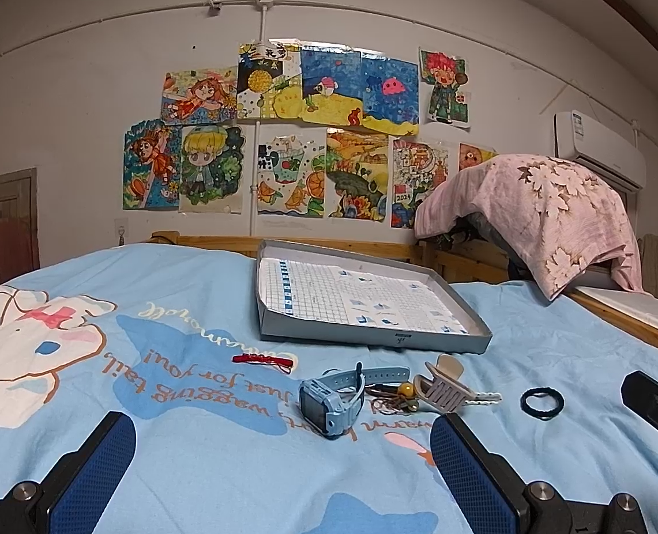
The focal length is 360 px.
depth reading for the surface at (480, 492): 3 inches
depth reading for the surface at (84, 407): 7 inches
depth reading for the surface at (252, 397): 11 inches
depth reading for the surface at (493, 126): 58 inches
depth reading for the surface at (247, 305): 19 inches
